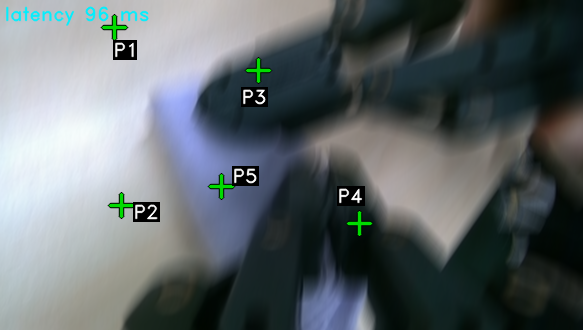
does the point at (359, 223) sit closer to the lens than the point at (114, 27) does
yes
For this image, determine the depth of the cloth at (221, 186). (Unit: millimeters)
81 millimetres
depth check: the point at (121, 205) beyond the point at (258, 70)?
yes
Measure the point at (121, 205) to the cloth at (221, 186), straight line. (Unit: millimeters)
45 millimetres
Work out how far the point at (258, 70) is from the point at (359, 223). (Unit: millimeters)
46 millimetres
